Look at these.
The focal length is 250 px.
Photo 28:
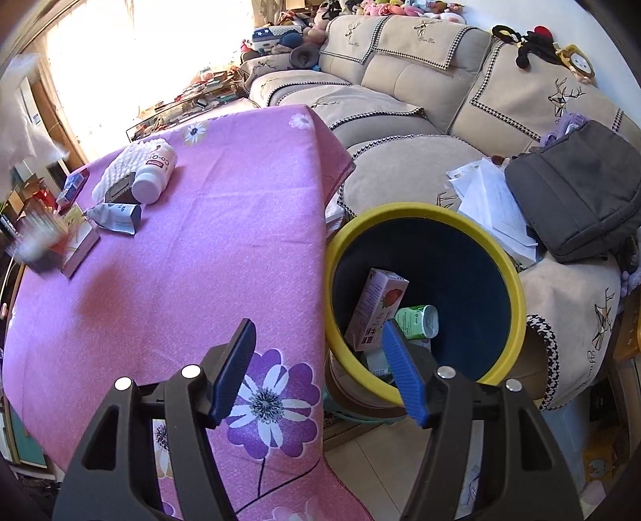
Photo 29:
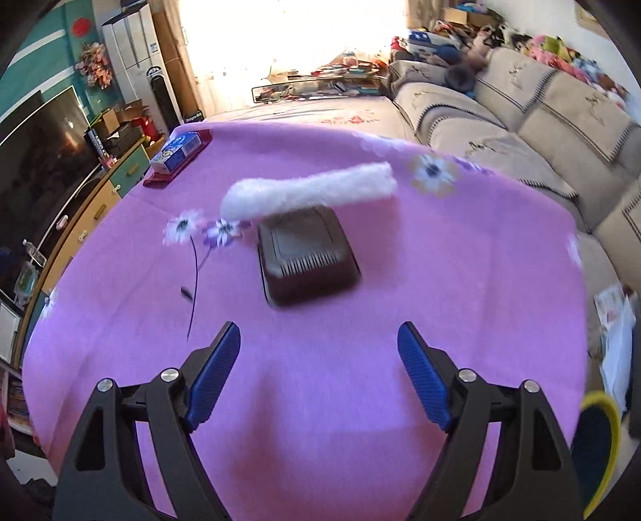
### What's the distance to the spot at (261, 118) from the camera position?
171.0 centimeters

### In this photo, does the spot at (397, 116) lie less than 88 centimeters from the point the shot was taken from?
nope

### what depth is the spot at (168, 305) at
17.2 centimeters

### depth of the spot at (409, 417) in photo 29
11.4 centimeters

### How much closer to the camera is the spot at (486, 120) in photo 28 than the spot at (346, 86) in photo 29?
117.0 centimeters

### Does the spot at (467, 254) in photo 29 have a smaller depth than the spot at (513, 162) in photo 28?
yep

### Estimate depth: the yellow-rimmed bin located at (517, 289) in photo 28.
20.5 centimeters

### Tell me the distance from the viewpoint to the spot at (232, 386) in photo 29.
13.5 centimeters

